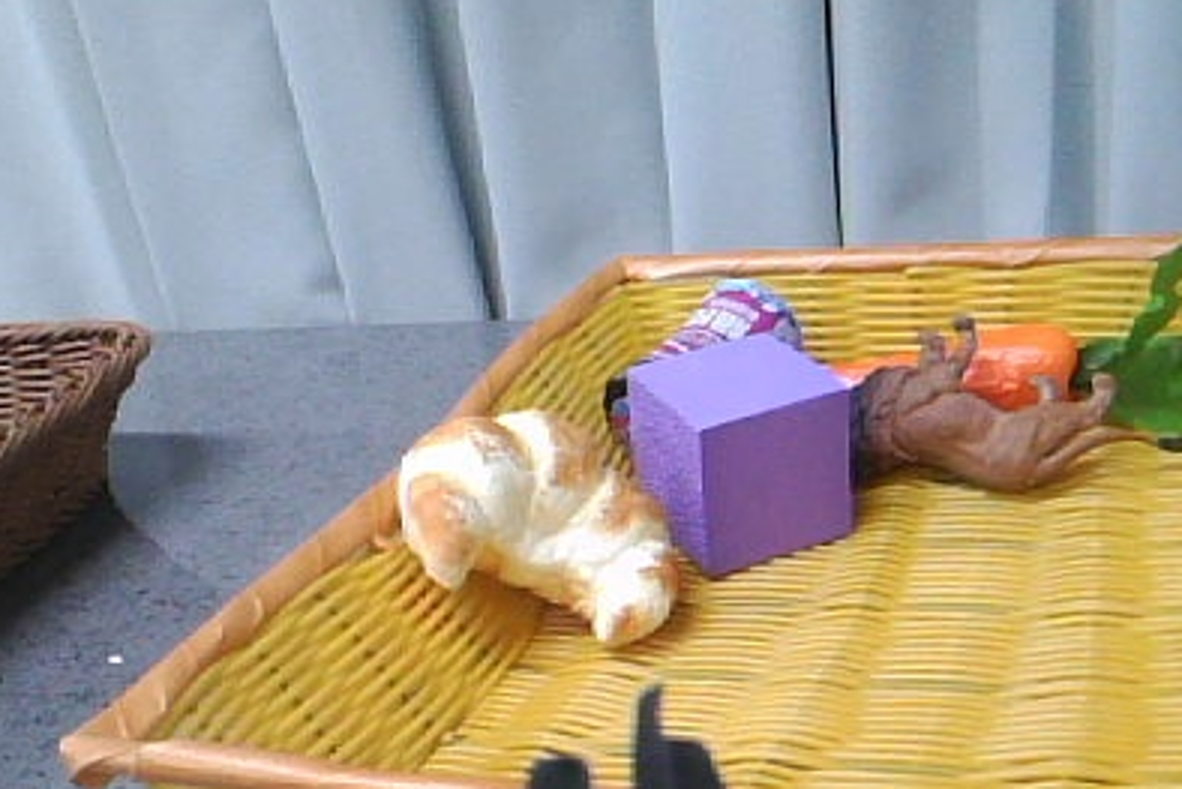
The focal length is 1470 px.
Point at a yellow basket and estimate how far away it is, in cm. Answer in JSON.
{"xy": [1108, 721], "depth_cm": 40.8}
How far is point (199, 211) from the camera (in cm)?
82.9
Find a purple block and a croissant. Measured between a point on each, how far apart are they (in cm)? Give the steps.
Purple block: at (742, 421), depth: about 48.9 cm
Croissant: at (517, 496), depth: about 46.6 cm
Difference in the image plane: about 7.7 cm
Depth difference = 48.9 - 46.6 = 2.3 cm
Distance = sqrt(difference in the image plane^2 + depth difference^2) = sqrt(7.7^2 + 2.3^2) = 8.0 cm
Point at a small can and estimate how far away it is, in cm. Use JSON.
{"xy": [742, 307], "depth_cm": 58.3}
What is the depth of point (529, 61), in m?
0.744
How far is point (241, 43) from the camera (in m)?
0.778
